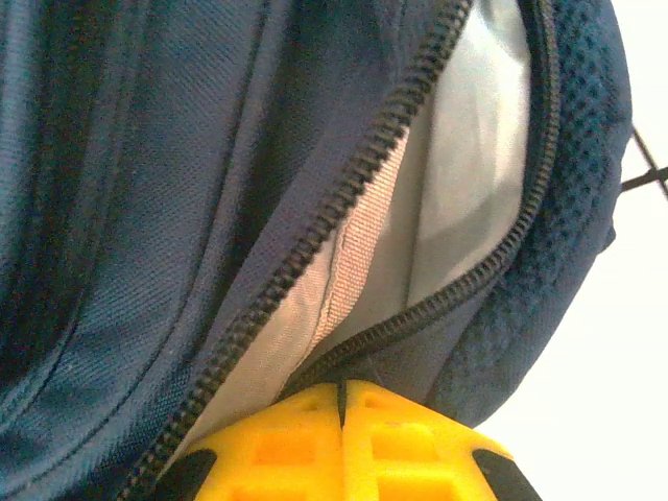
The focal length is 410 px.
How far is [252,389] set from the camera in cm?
7.8

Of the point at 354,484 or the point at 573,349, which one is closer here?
the point at 354,484

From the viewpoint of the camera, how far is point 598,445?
0.119m

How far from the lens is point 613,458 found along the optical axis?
11.8 cm

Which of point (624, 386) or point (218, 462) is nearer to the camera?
point (218, 462)

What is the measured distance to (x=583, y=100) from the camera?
98 millimetres

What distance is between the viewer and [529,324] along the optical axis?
0.100 meters

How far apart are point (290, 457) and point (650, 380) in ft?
0.379

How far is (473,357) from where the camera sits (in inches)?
3.95

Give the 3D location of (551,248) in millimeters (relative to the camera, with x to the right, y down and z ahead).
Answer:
(53, -1, 99)

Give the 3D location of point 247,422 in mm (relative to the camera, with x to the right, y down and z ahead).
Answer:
(-15, 29, 71)

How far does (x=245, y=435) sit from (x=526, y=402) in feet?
0.306

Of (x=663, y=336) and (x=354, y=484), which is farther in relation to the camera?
(x=663, y=336)

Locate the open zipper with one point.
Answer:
[344, 209]

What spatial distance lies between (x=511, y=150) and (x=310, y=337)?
6.4 cm

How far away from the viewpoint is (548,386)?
124 millimetres

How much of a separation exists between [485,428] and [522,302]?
4.8 centimetres

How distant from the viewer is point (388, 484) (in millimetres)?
56
